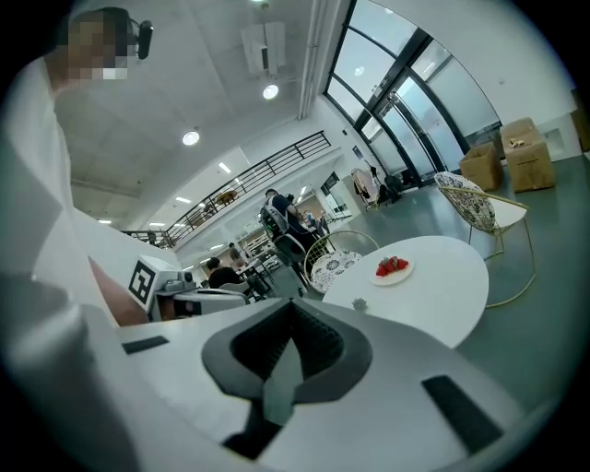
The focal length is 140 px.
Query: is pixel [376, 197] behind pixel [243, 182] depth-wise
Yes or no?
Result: No.
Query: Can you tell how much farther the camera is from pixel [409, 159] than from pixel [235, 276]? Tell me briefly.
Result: Looks like 0.73 meters.
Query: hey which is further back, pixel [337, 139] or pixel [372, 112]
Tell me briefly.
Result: It would be pixel [337, 139].
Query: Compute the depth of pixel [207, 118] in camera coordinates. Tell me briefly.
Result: Roughly 3.23 meters.
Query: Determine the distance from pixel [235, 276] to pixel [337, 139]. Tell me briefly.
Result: Around 5.03 meters, point to point.
